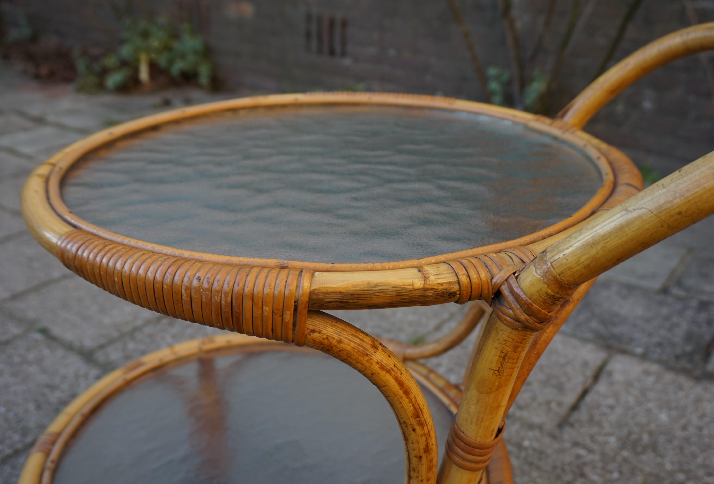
[request] The round glass table top located at [332, 182], length end to end?
[reply] 45.9cm
[request] What depth would a depth sensor at the camera report for the green plant located at [145, 56]?
[reply] 251.0cm
[request] The rattan binding wrapping located at [195, 288] width?
[reply] 3.9cm
[request] Which object lies further away from the lens, the round glass table top located at [332, 182] or the rattan binding wrapping located at [195, 288]?
[reply] The round glass table top
